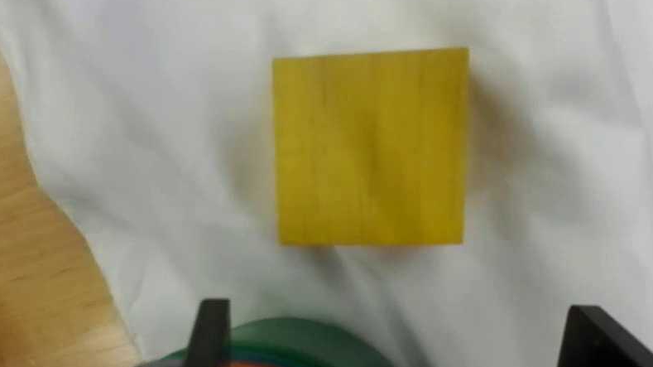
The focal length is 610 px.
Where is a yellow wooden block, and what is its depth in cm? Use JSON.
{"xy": [371, 109], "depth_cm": 16.0}
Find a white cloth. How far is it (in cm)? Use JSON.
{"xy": [642, 207], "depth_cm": 19.1}
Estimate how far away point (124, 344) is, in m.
0.256
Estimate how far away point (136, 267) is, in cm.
24.1
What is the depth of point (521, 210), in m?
0.199
